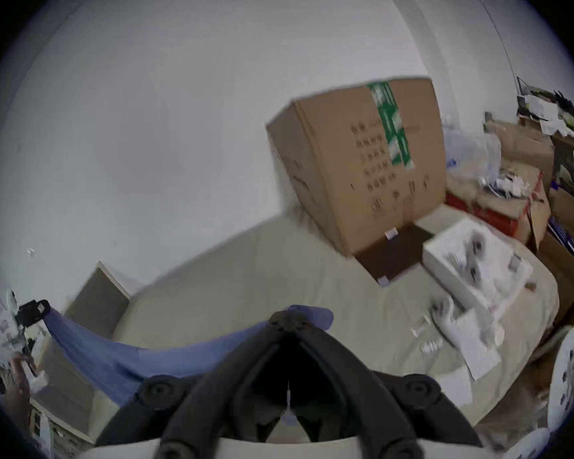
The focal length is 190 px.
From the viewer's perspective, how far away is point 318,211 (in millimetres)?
708

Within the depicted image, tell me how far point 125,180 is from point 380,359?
1401 mm

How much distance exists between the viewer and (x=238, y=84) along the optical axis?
78.4 centimetres

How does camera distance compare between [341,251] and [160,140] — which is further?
[160,140]

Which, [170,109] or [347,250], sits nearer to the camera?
[347,250]

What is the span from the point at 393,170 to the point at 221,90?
0.909m

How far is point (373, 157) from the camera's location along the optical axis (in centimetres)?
47.9

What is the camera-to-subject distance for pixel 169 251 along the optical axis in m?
1.074

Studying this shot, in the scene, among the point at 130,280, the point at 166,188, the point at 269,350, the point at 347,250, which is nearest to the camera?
the point at 269,350

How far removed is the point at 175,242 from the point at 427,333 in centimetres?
128.7

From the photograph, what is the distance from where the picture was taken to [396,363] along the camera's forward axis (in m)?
0.283

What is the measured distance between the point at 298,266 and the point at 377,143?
1.590 feet

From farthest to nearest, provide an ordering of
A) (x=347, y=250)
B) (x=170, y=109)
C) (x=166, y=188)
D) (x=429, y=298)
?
(x=166, y=188) → (x=170, y=109) → (x=347, y=250) → (x=429, y=298)

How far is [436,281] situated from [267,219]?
92.9cm

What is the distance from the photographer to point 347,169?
19.03 inches

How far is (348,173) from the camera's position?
19.27 inches

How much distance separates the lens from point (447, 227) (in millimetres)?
518

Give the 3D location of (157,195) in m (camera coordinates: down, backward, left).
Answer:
(-0.207, -0.922, 0.757)

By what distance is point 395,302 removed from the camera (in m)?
0.407

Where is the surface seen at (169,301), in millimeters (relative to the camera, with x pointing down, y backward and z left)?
(357, -776, 590)

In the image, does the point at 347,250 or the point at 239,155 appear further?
the point at 239,155

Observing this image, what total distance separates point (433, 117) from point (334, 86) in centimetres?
67.0

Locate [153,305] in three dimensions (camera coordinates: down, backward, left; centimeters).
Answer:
(40.7, -80.1, 73.0)
